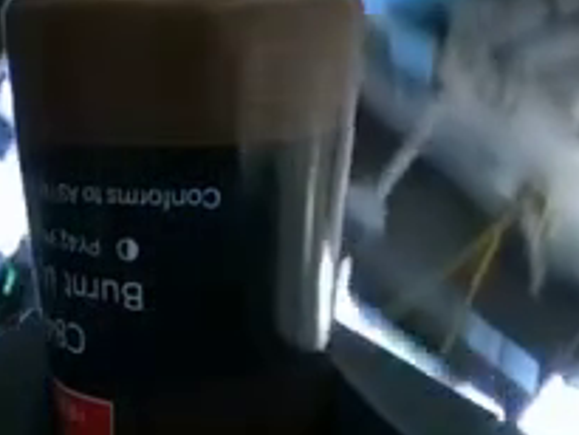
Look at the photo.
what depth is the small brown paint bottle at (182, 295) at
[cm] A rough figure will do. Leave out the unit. 8
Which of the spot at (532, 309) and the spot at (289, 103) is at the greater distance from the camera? spot at (532, 309)
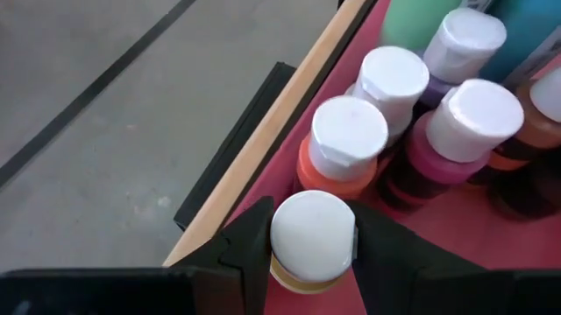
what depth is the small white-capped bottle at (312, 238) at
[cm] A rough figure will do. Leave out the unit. 8
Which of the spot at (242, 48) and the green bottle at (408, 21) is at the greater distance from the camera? spot at (242, 48)
